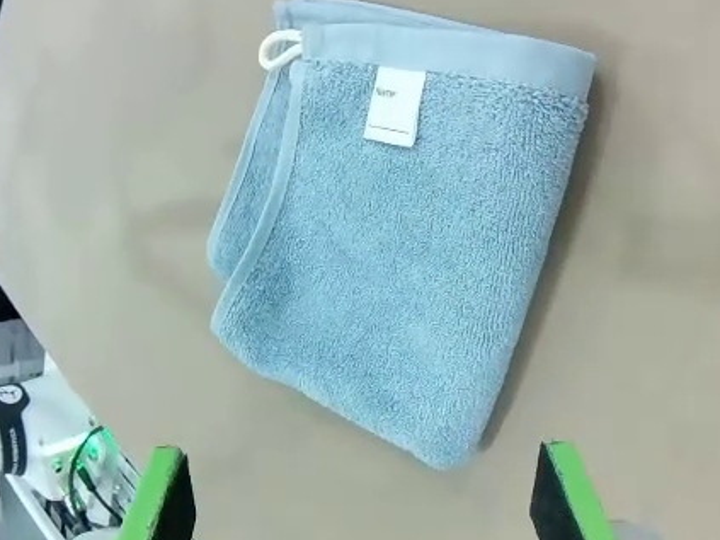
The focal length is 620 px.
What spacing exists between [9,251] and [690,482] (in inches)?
26.87

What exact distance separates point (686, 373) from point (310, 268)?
18.1 cm

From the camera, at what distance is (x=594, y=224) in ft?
0.773

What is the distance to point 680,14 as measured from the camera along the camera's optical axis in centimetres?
20.5

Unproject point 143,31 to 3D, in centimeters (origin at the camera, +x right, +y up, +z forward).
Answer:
(-16.2, 18.2, 42.6)

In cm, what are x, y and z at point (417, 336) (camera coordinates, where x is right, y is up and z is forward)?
(2.5, -2.8, 26.5)

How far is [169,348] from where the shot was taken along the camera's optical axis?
423 millimetres

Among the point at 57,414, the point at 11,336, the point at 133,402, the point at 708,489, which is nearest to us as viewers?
the point at 708,489

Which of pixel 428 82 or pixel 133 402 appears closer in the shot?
pixel 428 82

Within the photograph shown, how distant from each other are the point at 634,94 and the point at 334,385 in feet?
0.592

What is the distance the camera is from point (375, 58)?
270 millimetres

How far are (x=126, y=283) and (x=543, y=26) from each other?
35.2cm

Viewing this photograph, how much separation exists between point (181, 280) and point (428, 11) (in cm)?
24.1

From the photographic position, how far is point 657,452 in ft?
0.726

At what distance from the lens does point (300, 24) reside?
307 millimetres

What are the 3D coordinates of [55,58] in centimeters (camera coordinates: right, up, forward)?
(-29.6, 20.9, 53.1)

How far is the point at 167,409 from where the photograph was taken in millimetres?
430

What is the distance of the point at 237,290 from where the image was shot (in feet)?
1.005

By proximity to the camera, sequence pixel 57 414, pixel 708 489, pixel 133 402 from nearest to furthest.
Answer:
pixel 708 489 → pixel 133 402 → pixel 57 414

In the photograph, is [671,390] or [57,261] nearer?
[671,390]

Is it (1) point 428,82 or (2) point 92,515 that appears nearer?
(1) point 428,82

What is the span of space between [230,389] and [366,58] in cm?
22.0

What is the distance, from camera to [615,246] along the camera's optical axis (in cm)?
23.0
